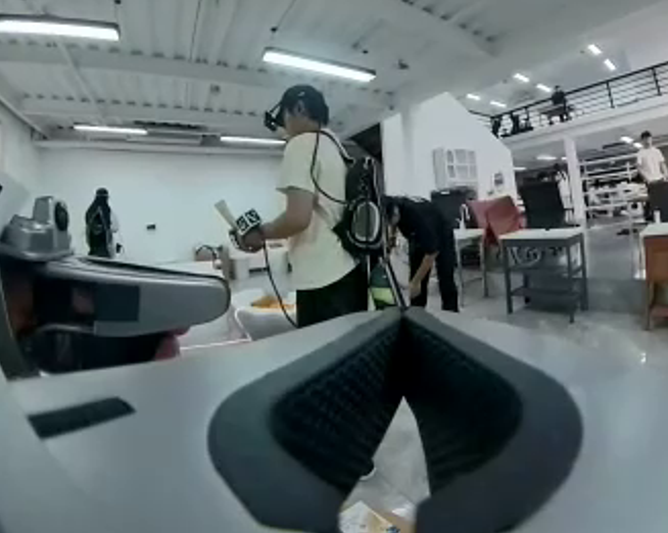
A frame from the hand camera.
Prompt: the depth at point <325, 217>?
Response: around 122.4 centimeters

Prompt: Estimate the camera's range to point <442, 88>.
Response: around 325.4 centimeters

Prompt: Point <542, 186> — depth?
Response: around 302.0 centimeters

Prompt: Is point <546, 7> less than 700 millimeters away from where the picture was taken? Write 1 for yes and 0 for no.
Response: 0

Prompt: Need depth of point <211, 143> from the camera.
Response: around 530.7 centimeters

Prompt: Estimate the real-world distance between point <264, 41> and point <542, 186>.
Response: around 359.6 centimeters

